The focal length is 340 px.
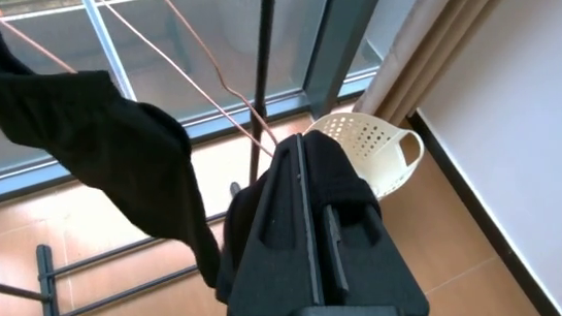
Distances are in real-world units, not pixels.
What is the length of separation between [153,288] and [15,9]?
909 mm

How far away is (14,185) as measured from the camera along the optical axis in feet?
4.001

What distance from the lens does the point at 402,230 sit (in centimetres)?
137.1

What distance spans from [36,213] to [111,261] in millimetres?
347

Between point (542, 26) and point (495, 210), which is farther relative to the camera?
point (495, 210)

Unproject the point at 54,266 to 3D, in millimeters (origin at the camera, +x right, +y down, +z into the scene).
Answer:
(-790, 379, 1153)

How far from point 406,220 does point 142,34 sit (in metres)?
1.182

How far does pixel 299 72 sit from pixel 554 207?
1049mm

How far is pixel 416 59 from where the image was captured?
1057 millimetres

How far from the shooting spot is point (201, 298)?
1.171 m

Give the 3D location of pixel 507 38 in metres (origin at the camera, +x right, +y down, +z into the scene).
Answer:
(0.682, -0.359, 1.000)

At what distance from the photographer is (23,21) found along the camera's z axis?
28.55 inches

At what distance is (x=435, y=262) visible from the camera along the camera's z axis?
1322 millimetres

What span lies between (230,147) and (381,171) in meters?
0.634

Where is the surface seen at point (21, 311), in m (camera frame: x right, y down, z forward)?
(-0.848, 0.501, 1.077)

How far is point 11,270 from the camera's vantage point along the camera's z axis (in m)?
1.131

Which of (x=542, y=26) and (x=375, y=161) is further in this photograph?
(x=375, y=161)

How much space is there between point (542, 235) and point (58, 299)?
170.3cm

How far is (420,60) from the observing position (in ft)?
3.466

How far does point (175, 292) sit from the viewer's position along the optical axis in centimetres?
117.3
